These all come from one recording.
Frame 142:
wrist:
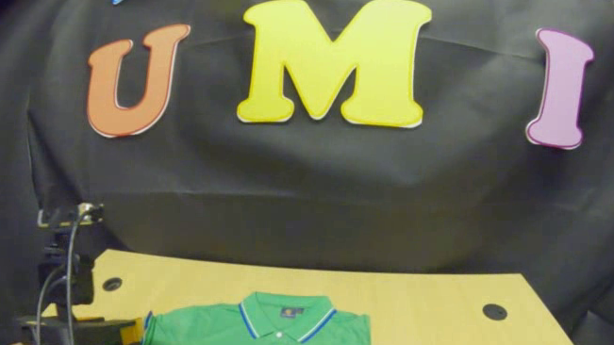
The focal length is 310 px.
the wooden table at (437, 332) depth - 42 centimetres
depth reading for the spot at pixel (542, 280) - 57 centimetres
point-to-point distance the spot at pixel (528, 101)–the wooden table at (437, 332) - 54 centimetres
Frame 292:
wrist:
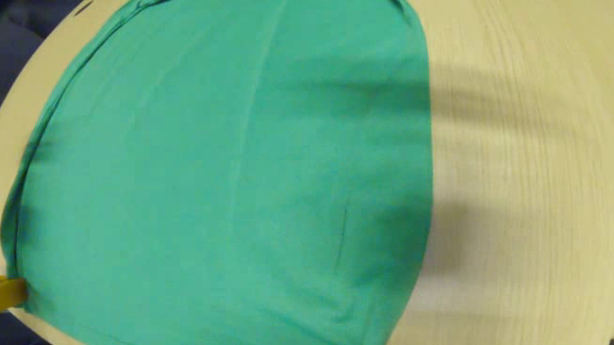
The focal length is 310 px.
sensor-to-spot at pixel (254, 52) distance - 18 centimetres
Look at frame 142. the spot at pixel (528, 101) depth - 48 centimetres
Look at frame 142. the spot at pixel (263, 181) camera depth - 62 centimetres
